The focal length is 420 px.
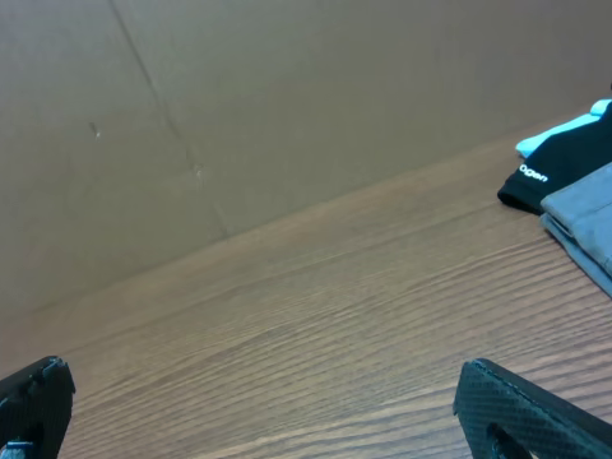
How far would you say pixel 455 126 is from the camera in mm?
605

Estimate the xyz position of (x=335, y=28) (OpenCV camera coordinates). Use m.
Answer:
(0.037, -0.254, 0.527)

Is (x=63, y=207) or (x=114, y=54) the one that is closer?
(x=114, y=54)

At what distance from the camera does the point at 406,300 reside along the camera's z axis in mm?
385

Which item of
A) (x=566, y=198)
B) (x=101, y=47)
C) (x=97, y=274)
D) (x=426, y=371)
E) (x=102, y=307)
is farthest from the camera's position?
(x=97, y=274)

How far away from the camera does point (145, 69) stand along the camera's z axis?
517mm

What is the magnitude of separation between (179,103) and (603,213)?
0.475 m

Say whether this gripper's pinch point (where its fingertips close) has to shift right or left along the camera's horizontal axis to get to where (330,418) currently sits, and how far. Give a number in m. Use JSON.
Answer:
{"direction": "right", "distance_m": 0.027}

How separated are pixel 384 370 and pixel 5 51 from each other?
0.572 meters

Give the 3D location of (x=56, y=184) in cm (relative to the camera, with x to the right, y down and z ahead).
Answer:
(-36.4, -6.6, 56.8)

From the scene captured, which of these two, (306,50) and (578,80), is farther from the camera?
(578,80)

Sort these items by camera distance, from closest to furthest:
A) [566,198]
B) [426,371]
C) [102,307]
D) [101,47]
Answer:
[426,371] → [566,198] → [101,47] → [102,307]

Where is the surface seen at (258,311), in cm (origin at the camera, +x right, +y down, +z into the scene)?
(-5.3, 9.0, 44.9)

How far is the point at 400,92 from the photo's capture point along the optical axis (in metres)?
0.574

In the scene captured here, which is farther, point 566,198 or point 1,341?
point 1,341

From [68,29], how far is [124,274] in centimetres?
36.4

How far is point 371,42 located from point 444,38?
3.71 inches

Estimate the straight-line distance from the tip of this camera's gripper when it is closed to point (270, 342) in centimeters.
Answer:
31.3

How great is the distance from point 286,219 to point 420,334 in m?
0.325

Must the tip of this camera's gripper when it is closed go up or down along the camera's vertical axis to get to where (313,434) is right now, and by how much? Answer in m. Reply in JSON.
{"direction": "down", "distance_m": 0.111}

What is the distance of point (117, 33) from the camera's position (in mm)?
493

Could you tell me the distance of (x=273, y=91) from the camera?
0.552 meters

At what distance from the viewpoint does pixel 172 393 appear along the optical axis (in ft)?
1.241

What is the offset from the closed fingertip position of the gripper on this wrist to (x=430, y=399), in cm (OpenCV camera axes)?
(9.4, 8.2, 19.8)

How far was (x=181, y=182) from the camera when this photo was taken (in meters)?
0.593

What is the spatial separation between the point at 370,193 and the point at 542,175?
0.738 feet

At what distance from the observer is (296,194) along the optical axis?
0.623 meters
